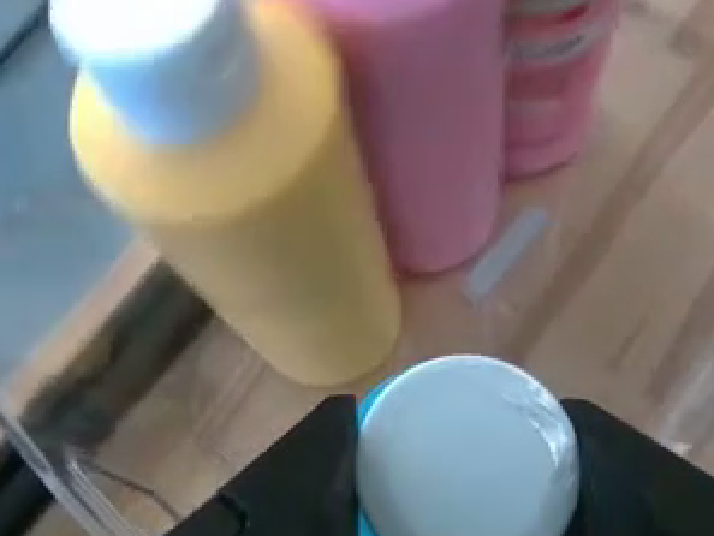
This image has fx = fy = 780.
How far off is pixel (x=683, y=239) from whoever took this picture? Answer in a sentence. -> The camera is separated from pixel (x=683, y=239) by 25.7 cm.
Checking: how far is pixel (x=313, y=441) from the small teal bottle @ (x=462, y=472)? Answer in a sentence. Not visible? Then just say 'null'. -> As the crow flies, pixel (x=313, y=441) to the small teal bottle @ (x=462, y=472) is 1.7 cm.
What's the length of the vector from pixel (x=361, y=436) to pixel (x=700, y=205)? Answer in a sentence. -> Going straight from pixel (x=361, y=436) to pixel (x=700, y=205) covers 21.2 cm.
